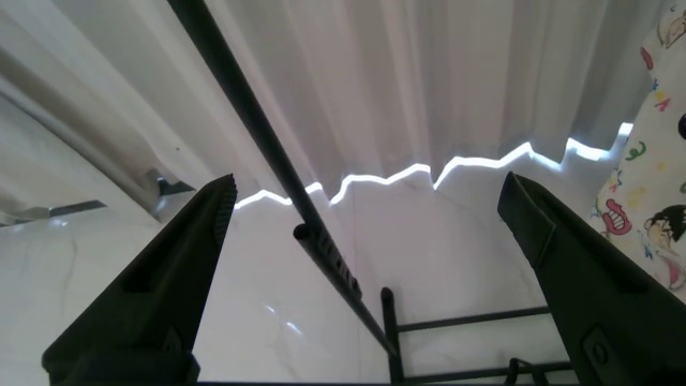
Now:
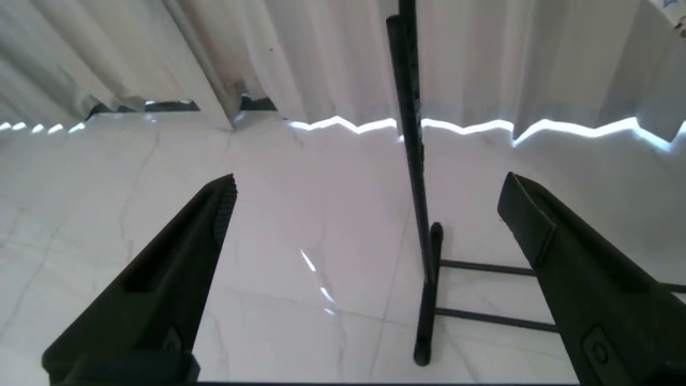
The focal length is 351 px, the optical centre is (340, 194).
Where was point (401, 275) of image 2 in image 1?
[364, 349]
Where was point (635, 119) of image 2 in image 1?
[528, 144]
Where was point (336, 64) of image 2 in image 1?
[248, 148]
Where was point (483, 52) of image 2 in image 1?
[388, 116]
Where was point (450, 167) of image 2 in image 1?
[384, 222]
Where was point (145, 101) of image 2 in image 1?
[47, 208]
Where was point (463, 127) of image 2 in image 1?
[386, 177]
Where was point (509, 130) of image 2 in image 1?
[427, 172]
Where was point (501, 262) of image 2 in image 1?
[451, 314]
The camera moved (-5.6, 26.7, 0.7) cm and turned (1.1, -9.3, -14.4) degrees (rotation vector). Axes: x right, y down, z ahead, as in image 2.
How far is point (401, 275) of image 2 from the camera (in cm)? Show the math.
In image 1: (364, 349)
Lens distortion: small
Without the rotation = (364, 349) rotated by (-1.1, 9.3, 14.4) degrees = (381, 368)
Disparity in y = 368 - 275 = 93 px
Pixels from centre = 368 - 194 = 174 px
Depth = (focal length * move down - pixels from centre * move ahead) / disparity = (351 * 26.7 - 174 * 0.7) / 93 = (9371.7 - 121.8) / 93 = 9249.9 / 93 = 99.5 cm
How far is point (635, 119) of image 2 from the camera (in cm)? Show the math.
In image 1: (528, 144)
Lens distortion: small
Without the rotation = (528, 144) rotated by (-1.1, 9.3, 14.4) degrees = (615, 207)
Disparity in y = 207 - 119 = 88 px
Pixels from centre = 207 - 194 = 13 px
Depth = (focal length * move down - pixels from centre * move ahead) / disparity = (351 * 26.7 - 13 * 0.7) / 88 = (9371.7 - 9.1) / 88 = 9362.6 / 88 = 106.4 cm
